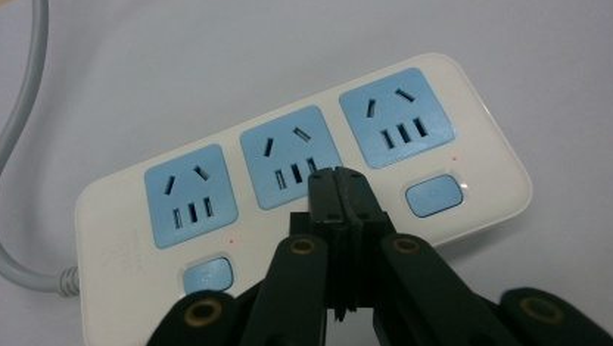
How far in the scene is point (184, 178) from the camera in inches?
4.95

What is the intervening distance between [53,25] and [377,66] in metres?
0.215

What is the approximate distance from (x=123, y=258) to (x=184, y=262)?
2.5 cm

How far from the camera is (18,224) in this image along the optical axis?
0.544 feet

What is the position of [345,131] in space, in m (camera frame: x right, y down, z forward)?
(0.015, -0.016, 0.121)

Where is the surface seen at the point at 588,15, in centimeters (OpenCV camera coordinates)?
(13.9, -7.8, 15.6)

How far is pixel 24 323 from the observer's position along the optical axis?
0.487 feet

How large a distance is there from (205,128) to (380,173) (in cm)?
9.8

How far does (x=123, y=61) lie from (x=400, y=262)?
20.1 cm

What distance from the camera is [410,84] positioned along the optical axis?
0.404 ft

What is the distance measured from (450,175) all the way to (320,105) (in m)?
0.055

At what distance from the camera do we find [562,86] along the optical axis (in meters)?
0.146

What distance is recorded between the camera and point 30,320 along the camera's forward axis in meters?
0.148

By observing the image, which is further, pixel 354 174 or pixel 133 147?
pixel 133 147

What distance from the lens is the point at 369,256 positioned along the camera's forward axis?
7.6cm

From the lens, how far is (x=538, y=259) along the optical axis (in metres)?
0.124

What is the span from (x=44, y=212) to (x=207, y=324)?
16.4 cm

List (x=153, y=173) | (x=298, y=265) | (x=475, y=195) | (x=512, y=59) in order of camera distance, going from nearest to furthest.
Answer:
(x=298, y=265) < (x=475, y=195) < (x=153, y=173) < (x=512, y=59)

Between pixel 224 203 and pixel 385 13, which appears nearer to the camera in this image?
pixel 224 203

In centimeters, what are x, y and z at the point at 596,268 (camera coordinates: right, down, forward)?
(11.0, 3.7, 12.1)

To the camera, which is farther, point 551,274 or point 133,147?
point 133,147

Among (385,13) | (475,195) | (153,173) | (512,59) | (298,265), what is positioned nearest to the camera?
(298,265)

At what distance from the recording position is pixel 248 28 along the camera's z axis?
0.609 ft
